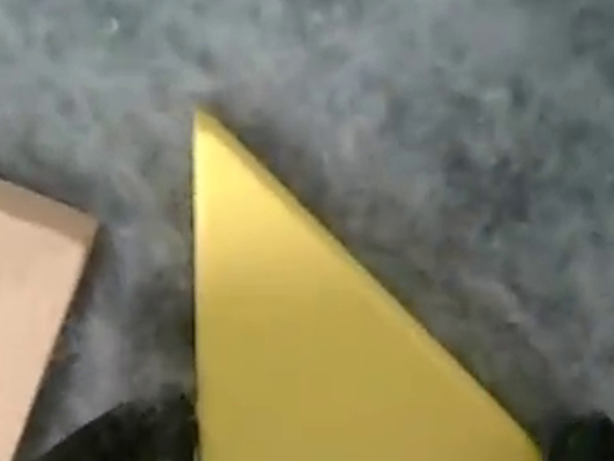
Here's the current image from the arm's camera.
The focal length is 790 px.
Please estimate how far the yellow triangle @ 318,387 lies from the surface at 359,119.
(1) 21 millimetres (2) 59 millimetres (3) 35 millimetres
(3) 35 millimetres
What depth would a depth sensor at the camera report for the surface at 219,52?
(1) 64 millimetres (2) 96 millimetres
(2) 96 millimetres
Estimate how far from the lens the yellow triangle @ 318,387 is.
(1) 58 millimetres (2) 105 millimetres
(2) 105 millimetres
